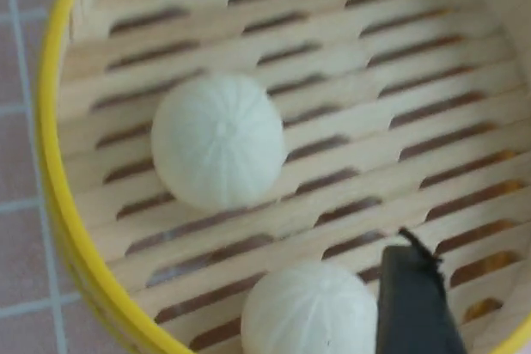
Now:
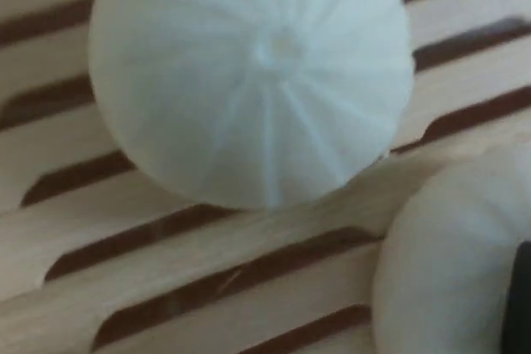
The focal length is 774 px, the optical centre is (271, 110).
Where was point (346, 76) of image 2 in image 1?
[254, 141]
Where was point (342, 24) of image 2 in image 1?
[252, 121]
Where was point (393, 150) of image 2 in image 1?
[282, 198]
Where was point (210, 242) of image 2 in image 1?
[196, 228]
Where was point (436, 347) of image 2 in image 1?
[295, 261]
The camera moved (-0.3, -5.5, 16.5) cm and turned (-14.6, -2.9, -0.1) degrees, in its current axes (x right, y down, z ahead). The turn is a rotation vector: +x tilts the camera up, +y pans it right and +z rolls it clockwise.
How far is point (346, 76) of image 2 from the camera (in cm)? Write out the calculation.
Same point in image 1: (254, 141)
Lens distortion: small
Corrected for the turn = (254, 141) rotated by (14.6, 2.9, 0.1) degrees = (294, -59)
Shift in y = -59 − 76 = -135 px
Pixels from centre = -59 − 110 = -169 px
Depth = (focal length × move down − pixels from centre × move ahead) ÷ shift = (774 × (-5.5) − (-169) × 16.5) ÷ (-135) = (-4257 − (-2788.5)) ÷ (-135) = -1468.5 ÷ (-135) = 10.9 cm
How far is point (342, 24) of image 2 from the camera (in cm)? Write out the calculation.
Same point in image 1: (252, 121)
Lens distortion: small
Corrected for the turn = (252, 121) rotated by (14.6, 2.9, 0.1) degrees = (292, -80)
Shift in y = -80 − 24 = -104 px
Pixels from centre = -80 − 110 = -190 px
Depth = (focal length × move down − pixels from centre × move ahead) ÷ shift = (774 × (-5.5) − (-190) × 16.5) ÷ (-104) = (-4257 − (-3135)) ÷ (-104) = -1122 ÷ (-104) = 10.8 cm
